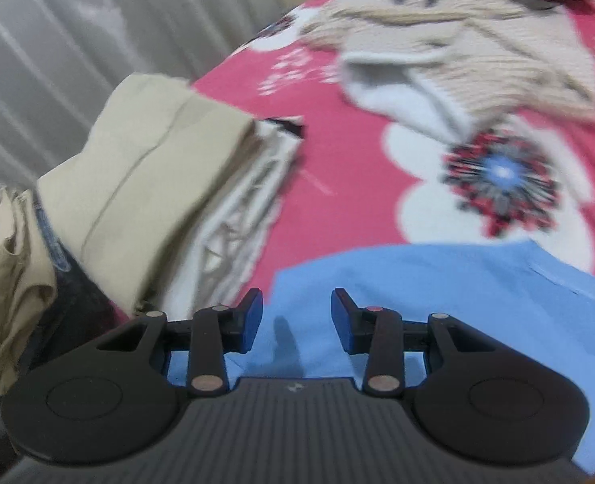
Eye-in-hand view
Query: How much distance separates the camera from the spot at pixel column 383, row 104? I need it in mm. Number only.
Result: 302
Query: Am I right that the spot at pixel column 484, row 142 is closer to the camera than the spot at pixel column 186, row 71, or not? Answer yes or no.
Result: yes
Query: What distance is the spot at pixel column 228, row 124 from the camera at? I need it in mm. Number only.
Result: 254
